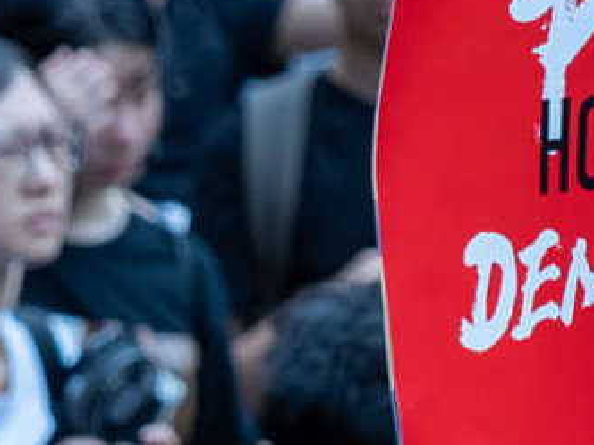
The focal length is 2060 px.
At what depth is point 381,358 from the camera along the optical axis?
2906 mm

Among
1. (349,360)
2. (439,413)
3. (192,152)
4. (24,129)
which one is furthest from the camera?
(192,152)

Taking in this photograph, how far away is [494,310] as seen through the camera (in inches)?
78.7

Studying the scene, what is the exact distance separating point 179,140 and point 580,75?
10.8 ft

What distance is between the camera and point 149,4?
15.2 feet

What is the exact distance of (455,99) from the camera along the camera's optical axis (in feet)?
6.47

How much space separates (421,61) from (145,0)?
2664 mm

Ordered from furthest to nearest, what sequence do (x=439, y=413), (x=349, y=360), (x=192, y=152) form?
1. (x=192, y=152)
2. (x=349, y=360)
3. (x=439, y=413)

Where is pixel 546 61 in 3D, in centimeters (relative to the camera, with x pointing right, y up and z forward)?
(24, 16, 200)

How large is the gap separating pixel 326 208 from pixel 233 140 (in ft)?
0.86

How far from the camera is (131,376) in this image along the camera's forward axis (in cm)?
348

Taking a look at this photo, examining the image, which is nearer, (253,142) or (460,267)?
(460,267)

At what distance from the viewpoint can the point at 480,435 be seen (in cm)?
200

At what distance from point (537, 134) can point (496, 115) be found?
47mm

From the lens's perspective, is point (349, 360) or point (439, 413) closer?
point (439, 413)

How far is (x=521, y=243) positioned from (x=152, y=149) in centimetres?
322

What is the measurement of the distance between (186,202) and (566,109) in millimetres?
3156

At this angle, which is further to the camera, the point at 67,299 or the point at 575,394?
the point at 67,299

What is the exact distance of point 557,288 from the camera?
2024 mm

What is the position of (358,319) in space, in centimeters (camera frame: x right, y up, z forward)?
(9, -14, 297)

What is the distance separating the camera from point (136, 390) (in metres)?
3.47

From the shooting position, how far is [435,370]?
198cm

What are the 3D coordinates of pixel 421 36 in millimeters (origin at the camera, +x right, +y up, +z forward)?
(118, 177, 1959)
